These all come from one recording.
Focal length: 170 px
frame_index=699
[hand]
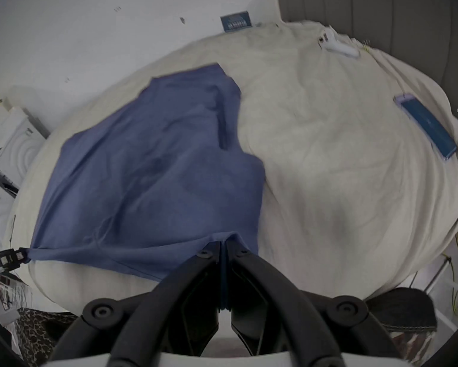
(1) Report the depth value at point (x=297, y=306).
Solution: 5 cm from the camera.
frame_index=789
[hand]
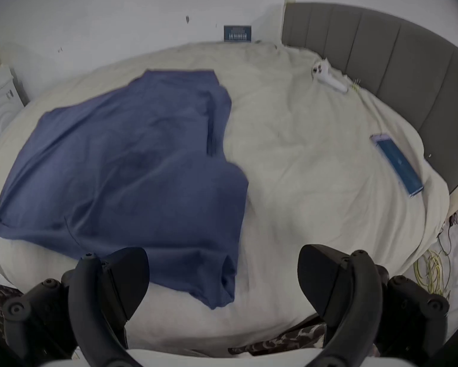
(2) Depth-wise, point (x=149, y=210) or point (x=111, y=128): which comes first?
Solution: Point (x=149, y=210).
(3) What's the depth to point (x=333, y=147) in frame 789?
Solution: Looks like 24 cm.
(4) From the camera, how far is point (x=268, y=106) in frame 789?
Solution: I'd estimate 30 cm.
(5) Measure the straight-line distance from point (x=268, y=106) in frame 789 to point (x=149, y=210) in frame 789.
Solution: Straight line: 27 cm.
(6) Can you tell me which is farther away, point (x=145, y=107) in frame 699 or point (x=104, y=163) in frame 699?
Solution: Point (x=145, y=107) in frame 699 lies farther out.
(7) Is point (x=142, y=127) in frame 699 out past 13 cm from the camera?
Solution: Yes
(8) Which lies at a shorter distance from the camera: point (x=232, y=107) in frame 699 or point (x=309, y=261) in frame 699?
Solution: point (x=309, y=261) in frame 699
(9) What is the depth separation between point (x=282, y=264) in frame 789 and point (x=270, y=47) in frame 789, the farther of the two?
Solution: I'd say 46 cm.
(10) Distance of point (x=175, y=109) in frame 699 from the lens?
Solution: Around 30 cm.
